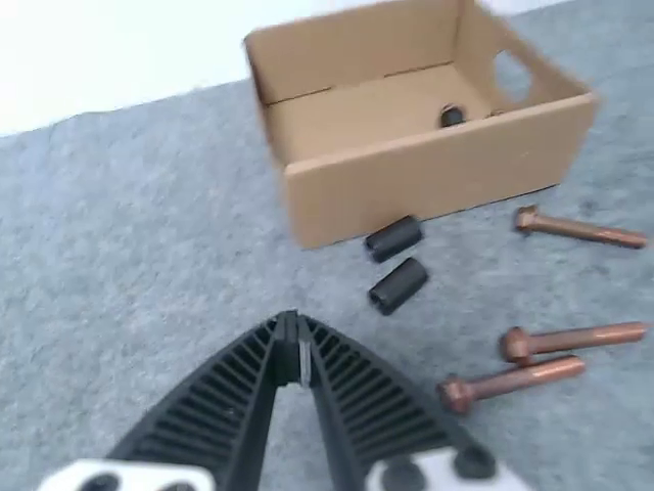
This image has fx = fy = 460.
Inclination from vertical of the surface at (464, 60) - 5°
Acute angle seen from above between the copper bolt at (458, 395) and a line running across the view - 19°
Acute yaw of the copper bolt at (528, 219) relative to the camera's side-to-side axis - 13°
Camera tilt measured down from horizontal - 49°
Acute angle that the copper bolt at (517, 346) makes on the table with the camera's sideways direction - 5°
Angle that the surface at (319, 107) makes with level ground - 1°
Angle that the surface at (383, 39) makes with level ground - 87°
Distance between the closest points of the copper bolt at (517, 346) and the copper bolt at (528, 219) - 2 inches
